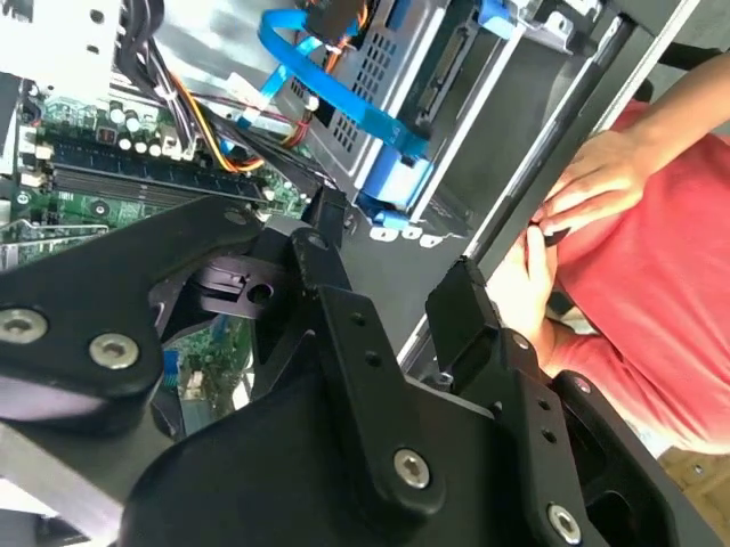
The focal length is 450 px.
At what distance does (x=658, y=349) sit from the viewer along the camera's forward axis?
2.230ft

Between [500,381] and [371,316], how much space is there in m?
0.03

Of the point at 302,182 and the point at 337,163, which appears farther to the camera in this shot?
the point at 302,182

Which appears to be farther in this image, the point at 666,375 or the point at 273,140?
the point at 666,375

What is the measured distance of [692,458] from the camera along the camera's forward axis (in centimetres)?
274.4

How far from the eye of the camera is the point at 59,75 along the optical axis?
0.14m

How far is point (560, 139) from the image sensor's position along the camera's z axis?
0.766ft

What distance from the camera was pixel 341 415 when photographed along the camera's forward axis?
2.78 inches

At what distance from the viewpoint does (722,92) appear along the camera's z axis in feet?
1.78

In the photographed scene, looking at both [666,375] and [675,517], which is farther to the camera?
[666,375]

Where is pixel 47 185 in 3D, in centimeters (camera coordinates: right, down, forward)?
(-19.3, -5.3, 27.4)

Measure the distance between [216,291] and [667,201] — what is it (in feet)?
2.51

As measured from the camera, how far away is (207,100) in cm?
26.0

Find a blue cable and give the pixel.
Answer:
[331,98]

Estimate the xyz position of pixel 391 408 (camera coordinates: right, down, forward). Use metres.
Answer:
(0.005, 0.022, 0.071)

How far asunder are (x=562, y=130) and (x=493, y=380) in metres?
0.18

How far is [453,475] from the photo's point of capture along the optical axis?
0.07 metres

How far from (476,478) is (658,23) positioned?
0.24 m
